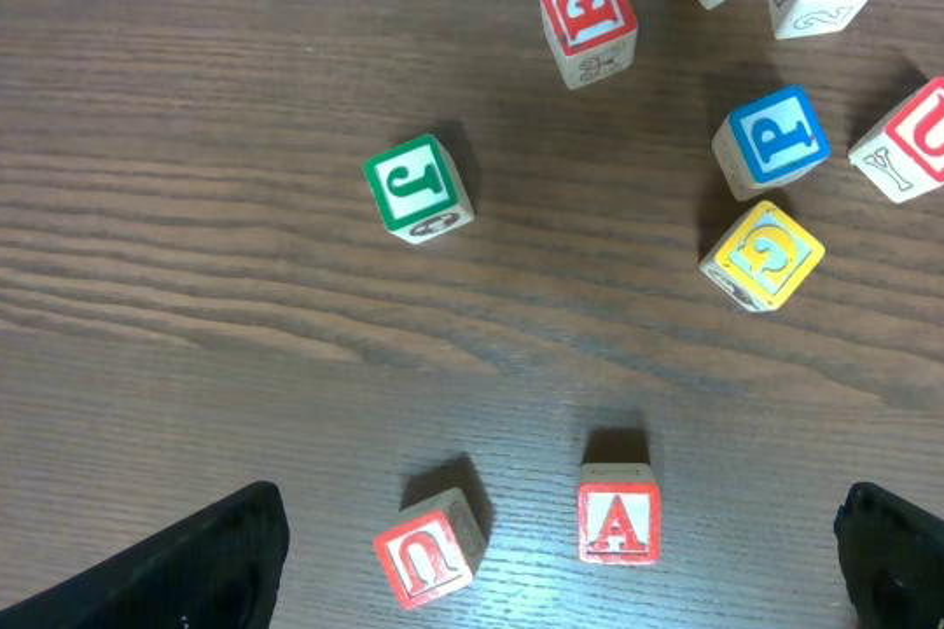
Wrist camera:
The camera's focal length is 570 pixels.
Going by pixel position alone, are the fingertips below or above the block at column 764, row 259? Below
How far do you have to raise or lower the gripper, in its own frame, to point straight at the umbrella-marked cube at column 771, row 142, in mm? Up by 38 millimetres
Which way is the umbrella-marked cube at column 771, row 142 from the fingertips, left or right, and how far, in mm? Right by 79 millimetres
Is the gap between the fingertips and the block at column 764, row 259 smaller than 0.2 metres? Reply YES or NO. YES
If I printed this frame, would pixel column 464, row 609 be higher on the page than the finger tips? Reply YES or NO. NO
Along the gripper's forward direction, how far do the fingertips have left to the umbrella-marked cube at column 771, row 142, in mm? 144 millimetres
